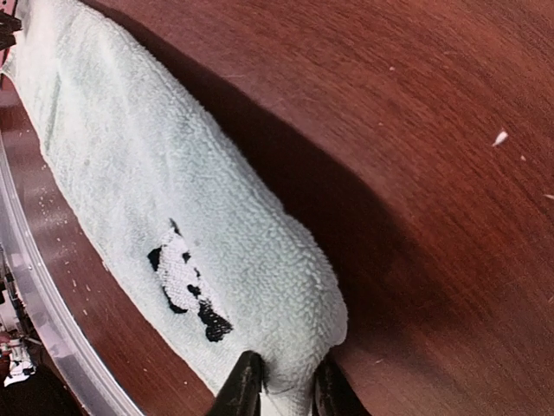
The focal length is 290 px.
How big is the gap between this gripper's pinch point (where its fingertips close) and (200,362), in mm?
67

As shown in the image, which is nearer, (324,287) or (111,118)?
(324,287)

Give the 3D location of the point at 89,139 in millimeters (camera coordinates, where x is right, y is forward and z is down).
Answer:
(-117, 151, -41)

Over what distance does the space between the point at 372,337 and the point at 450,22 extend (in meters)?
0.105

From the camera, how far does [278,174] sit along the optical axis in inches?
3.90

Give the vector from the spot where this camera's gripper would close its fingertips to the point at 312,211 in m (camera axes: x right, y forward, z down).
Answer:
(0.009, 0.004, -0.053)

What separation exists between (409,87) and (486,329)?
0.080 meters

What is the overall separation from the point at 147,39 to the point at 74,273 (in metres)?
0.233

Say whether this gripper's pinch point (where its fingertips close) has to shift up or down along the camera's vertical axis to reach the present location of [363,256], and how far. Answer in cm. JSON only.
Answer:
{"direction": "up", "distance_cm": 3.8}

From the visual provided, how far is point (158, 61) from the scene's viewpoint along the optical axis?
4.36 inches

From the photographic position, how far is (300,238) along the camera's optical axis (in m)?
0.086

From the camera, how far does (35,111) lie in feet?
0.611

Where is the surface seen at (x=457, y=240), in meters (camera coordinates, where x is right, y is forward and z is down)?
(0.051, 0.075, 0.010)

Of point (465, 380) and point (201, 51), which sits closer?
point (465, 380)

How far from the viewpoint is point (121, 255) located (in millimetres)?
153

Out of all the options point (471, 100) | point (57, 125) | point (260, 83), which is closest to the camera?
point (471, 100)

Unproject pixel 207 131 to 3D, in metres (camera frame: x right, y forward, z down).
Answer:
(-0.026, 0.099, -0.026)

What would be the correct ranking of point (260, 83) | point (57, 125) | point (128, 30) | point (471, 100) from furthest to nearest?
point (57, 125)
point (128, 30)
point (260, 83)
point (471, 100)

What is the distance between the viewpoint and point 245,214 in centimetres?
9.4

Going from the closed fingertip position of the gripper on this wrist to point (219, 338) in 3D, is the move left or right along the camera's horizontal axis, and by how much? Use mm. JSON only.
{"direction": "left", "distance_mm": 30}

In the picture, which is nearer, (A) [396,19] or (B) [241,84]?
(A) [396,19]

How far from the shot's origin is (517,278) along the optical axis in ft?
0.219

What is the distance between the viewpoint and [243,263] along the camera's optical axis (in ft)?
0.315

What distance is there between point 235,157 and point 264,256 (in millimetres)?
34

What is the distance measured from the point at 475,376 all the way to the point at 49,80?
0.311 metres

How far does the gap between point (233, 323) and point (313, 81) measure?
0.092m

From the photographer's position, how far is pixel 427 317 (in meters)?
0.084
